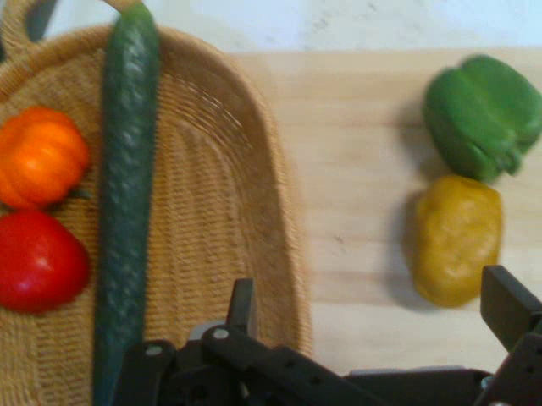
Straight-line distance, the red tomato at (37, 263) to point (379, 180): 25 centimetres.
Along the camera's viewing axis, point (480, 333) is 36 centimetres out.
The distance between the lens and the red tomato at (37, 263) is 35 centimetres.
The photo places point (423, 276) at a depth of 33 centimetres.
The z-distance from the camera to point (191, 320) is 38 centimetres.
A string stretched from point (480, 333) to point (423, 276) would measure 7 centimetres.
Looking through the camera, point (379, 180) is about 40 centimetres away.
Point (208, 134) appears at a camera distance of 42 centimetres.
